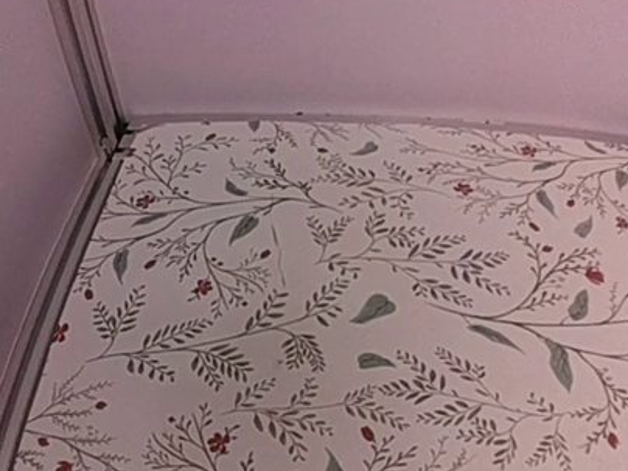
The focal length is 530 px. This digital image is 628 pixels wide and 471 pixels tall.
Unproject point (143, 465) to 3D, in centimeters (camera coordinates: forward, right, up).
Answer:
(27.2, -9.7, -13.0)

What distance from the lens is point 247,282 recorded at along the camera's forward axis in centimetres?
36.1

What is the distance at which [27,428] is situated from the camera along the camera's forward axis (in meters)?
0.284

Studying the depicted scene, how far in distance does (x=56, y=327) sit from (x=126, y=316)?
0.054m

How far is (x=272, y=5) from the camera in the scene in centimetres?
43.7

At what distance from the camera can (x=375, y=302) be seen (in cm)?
34.9

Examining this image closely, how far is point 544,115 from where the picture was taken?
19.81 inches

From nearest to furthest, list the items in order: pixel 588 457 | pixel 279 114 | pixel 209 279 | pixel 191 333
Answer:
pixel 588 457 → pixel 191 333 → pixel 209 279 → pixel 279 114

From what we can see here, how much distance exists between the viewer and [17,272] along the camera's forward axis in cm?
38.0

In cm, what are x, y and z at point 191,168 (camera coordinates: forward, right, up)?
(44.3, -10.4, 5.8)

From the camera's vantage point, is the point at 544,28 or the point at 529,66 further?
the point at 529,66

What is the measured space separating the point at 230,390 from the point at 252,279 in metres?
0.086

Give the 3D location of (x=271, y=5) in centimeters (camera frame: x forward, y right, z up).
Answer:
(43.7, -3.7, 20.3)

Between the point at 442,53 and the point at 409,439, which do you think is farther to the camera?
the point at 442,53

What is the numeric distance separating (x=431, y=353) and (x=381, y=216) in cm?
12.2

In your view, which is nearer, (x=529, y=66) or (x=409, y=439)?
(x=409, y=439)

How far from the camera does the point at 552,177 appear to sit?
1.426 feet

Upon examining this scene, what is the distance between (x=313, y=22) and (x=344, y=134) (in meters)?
0.106

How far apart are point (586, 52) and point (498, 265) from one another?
0.814 feet

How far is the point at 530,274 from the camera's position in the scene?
14.27 inches

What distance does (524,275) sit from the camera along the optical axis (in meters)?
0.361

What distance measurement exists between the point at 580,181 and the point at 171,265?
35.3cm

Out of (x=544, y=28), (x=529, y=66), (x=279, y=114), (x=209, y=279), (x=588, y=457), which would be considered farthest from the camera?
(x=279, y=114)
